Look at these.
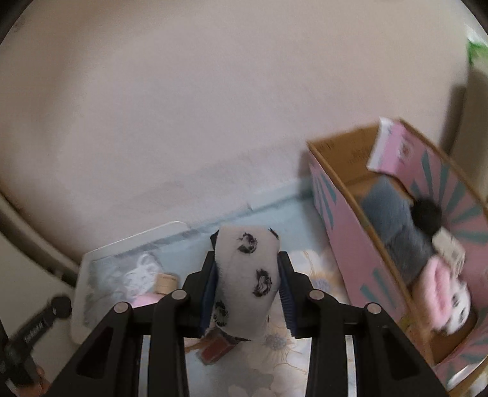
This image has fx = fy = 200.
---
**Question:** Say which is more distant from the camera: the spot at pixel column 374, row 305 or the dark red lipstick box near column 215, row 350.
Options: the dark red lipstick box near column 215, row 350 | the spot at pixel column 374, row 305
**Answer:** the dark red lipstick box near column 215, row 350

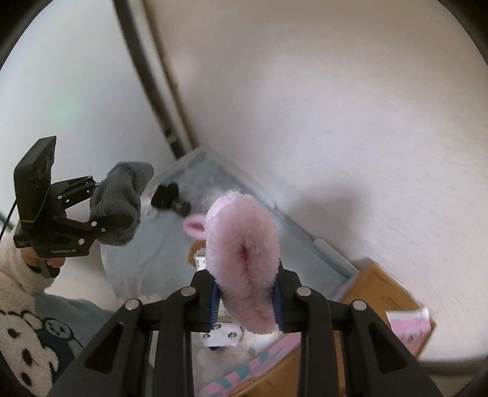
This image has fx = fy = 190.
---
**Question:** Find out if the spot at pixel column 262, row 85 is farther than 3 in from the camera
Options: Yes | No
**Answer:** Yes

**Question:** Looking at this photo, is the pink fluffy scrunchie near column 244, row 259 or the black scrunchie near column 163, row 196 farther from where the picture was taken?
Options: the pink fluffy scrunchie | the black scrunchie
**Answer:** the black scrunchie

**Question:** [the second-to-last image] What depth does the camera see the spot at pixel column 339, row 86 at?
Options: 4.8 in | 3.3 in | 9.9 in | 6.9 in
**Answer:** 6.9 in

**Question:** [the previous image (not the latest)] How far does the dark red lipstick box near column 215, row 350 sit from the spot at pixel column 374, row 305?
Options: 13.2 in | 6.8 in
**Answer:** 6.8 in

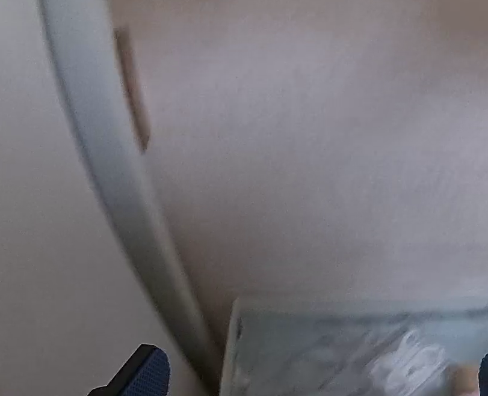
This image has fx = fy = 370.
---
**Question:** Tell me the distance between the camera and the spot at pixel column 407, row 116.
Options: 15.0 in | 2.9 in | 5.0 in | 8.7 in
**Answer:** 8.7 in

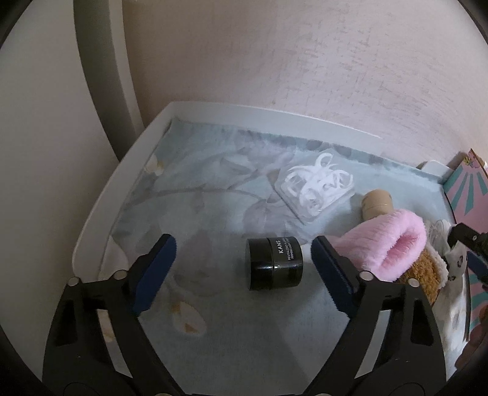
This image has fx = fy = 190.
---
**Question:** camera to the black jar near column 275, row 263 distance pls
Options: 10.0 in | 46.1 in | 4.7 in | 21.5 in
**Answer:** 4.7 in

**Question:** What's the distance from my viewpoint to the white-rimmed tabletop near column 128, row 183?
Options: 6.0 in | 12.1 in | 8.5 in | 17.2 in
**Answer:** 6.0 in

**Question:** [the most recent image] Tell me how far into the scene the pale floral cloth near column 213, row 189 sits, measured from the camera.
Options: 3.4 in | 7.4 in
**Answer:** 7.4 in

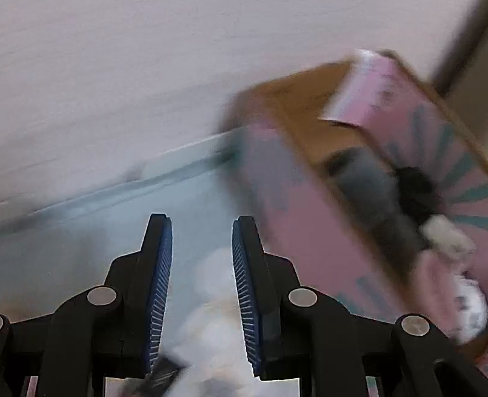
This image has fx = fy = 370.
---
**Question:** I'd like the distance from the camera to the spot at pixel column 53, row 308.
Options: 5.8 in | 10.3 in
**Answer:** 10.3 in

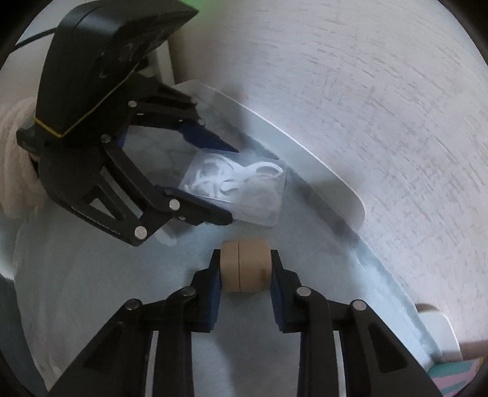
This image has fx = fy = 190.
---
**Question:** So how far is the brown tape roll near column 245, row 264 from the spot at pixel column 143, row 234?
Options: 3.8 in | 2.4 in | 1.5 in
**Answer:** 2.4 in

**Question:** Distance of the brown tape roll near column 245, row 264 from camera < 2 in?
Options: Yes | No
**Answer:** No

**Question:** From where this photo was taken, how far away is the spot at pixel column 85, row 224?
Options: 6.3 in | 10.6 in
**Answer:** 6.3 in

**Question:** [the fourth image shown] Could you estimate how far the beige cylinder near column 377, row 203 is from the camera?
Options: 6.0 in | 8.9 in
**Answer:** 6.0 in

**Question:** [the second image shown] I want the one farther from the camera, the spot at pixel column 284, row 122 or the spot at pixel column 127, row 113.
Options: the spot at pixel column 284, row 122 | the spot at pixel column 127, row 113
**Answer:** the spot at pixel column 127, row 113

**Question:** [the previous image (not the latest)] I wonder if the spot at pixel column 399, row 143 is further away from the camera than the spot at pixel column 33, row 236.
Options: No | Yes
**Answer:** Yes

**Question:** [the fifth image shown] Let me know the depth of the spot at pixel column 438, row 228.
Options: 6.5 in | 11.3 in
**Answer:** 11.3 in

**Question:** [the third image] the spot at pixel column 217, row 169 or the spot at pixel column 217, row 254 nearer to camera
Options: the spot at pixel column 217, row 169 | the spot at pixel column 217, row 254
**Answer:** the spot at pixel column 217, row 169

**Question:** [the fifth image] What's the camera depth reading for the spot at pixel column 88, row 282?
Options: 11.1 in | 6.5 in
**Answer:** 11.1 in

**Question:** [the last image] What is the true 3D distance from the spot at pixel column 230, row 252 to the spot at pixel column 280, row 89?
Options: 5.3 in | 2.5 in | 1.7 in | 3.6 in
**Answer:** 5.3 in

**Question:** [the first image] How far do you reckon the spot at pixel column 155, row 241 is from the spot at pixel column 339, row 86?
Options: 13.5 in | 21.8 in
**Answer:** 13.5 in

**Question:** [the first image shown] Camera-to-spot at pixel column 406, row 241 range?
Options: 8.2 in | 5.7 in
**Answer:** 5.7 in

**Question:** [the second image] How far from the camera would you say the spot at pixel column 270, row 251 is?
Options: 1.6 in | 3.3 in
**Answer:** 3.3 in

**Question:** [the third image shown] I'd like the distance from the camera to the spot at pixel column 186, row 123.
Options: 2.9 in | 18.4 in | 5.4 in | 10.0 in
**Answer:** 10.0 in

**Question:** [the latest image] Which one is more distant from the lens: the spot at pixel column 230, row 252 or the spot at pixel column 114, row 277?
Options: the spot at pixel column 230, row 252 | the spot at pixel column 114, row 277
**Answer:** the spot at pixel column 114, row 277

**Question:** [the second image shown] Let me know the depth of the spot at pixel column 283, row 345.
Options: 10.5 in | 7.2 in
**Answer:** 7.2 in

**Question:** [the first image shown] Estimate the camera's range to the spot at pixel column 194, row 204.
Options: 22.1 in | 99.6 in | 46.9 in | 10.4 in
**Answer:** 10.4 in

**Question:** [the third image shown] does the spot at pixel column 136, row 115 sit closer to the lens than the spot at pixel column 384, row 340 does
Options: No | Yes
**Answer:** Yes

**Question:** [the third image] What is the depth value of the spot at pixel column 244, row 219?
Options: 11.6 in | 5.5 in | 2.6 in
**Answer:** 11.6 in

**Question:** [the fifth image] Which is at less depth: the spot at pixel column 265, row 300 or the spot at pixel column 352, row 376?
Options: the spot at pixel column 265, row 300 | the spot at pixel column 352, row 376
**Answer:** the spot at pixel column 352, row 376

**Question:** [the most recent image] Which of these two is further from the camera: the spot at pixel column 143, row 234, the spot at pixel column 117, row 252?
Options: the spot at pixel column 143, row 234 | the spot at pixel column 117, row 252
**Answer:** the spot at pixel column 117, row 252

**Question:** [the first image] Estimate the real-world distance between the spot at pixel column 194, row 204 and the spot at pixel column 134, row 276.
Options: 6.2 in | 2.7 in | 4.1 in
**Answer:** 6.2 in

